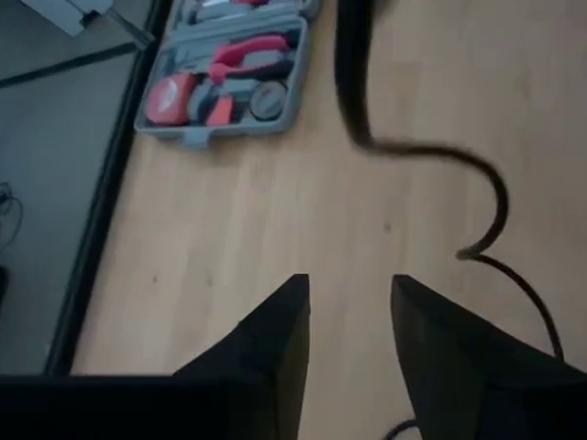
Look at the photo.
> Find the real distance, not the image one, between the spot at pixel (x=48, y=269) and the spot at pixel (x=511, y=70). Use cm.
199.5 centimetres
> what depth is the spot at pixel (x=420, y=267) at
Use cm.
29.3 centimetres
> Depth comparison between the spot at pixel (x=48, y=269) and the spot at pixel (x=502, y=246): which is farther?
The spot at pixel (x=48, y=269)
